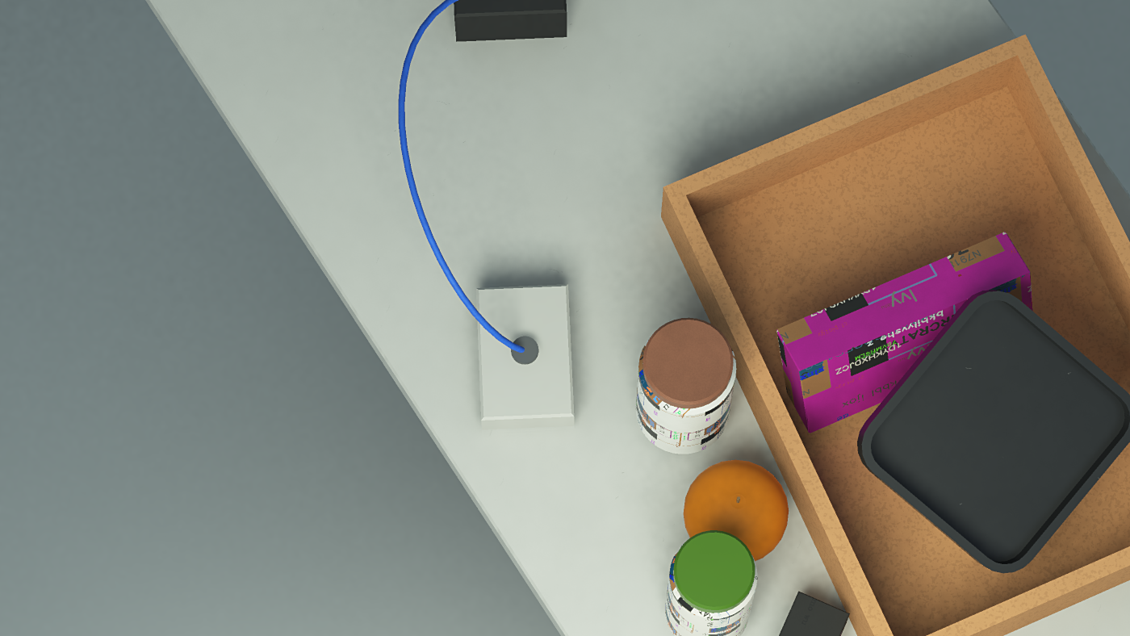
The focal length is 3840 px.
the tray at (997, 431) ↔ the box at (887, 330) distance (meters) = 0.11
sensor-to-pixel (402, 143) distance (meters) = 2.82
distance camera to the tray at (997, 431) (meters) = 2.81
farthest of pixel (490, 444) and pixel (99, 215) = pixel (99, 215)
d(pixel (99, 215), the jar at (685, 386)) (meters) = 1.11
the box at (887, 330) depth estimate (meters) = 2.81
pixel (119, 289) compared to pixel (851, 401), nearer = pixel (851, 401)
3D dist pixel (667, 537) to pixel (490, 444) (meters) = 0.15
